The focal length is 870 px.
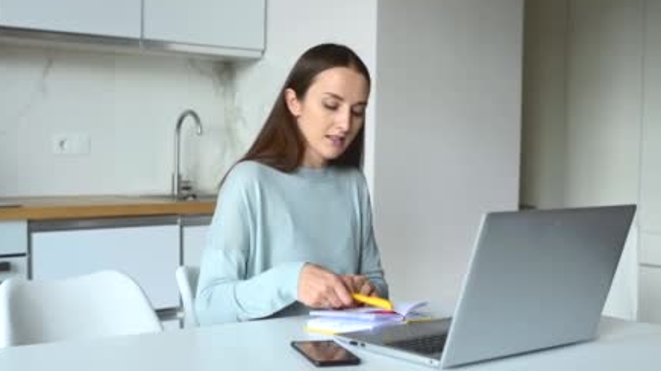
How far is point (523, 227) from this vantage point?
127 cm

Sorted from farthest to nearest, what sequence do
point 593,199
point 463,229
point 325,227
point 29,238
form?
point 593,199 > point 463,229 > point 29,238 > point 325,227

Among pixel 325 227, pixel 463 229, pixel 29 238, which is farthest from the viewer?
pixel 463 229

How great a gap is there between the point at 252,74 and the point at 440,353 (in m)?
2.76

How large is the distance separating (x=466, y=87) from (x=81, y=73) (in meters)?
1.63

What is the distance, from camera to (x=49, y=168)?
11.9 ft

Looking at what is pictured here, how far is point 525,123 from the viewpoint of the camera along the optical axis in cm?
495

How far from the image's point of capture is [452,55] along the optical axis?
140 inches

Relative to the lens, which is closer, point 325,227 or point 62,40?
point 325,227

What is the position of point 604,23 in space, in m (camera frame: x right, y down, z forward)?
(1.45, -0.86, 4.60)

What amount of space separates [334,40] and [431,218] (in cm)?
81

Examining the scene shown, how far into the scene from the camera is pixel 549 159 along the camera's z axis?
4833mm

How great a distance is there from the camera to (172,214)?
339 cm

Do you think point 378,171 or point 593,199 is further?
point 593,199

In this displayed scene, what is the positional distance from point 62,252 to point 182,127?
1.09 meters

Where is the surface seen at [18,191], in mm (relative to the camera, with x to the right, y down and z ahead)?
(-1277, 25, 3561)

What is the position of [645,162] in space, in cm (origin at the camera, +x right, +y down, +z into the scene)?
(160, -12, 441)

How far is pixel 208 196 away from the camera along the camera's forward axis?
3.88m

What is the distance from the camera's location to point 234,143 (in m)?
4.12

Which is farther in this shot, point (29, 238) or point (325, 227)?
point (29, 238)

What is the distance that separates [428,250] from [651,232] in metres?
1.52

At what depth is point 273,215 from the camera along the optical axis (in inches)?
75.5

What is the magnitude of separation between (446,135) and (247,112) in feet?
3.27
